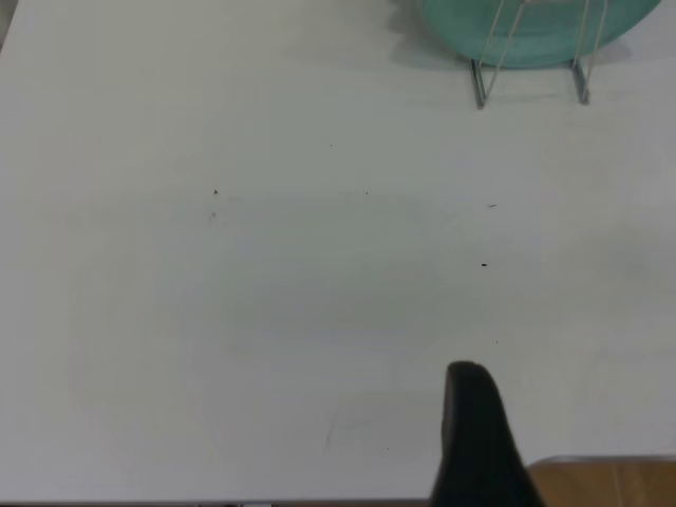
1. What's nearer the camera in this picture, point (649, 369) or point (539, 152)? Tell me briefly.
Of point (649, 369) and point (539, 152), the shallower in depth is point (649, 369).
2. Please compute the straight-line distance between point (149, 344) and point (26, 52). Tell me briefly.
The distance of point (149, 344) from point (26, 52) is about 320 millimeters.
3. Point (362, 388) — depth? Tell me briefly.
Relative to the camera, point (362, 388) sits at a depth of 431 millimeters.
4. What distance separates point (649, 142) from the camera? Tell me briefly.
The distance from the camera to point (649, 142) is 510 millimeters.
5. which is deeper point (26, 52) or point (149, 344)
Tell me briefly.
Between point (26, 52) and point (149, 344), the one lying at greater depth is point (26, 52).
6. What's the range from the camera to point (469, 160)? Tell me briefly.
The distance between the lens and point (469, 160) is 512 millimeters.
